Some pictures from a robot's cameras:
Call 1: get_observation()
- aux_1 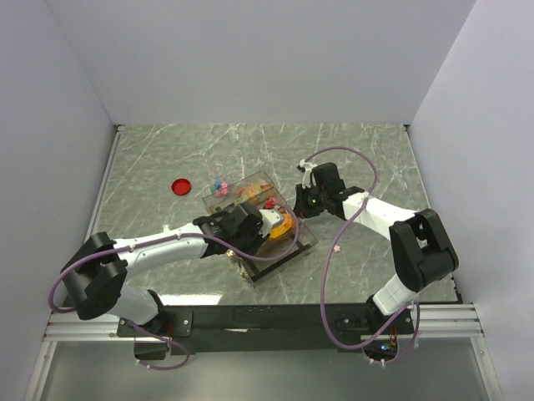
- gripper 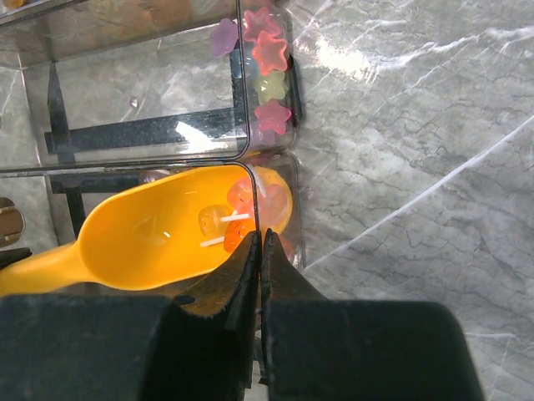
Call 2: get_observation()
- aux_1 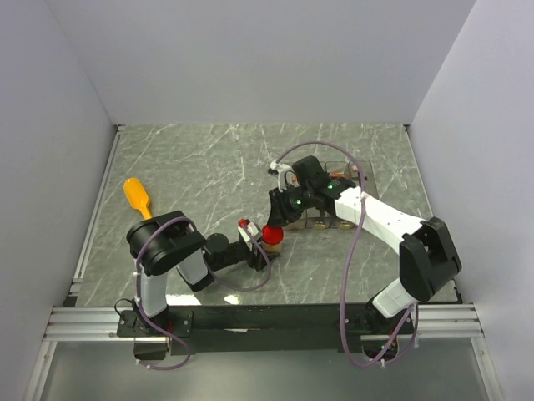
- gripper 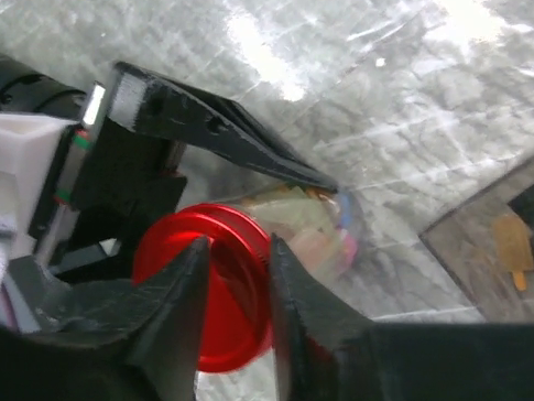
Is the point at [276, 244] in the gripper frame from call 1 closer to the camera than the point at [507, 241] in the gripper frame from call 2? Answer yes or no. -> Yes
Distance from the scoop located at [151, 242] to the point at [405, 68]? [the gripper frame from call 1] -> ~0.170 meters
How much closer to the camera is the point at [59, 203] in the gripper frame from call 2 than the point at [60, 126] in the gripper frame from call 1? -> 0.082 meters
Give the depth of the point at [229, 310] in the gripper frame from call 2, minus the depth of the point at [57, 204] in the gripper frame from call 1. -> -0.118 meters
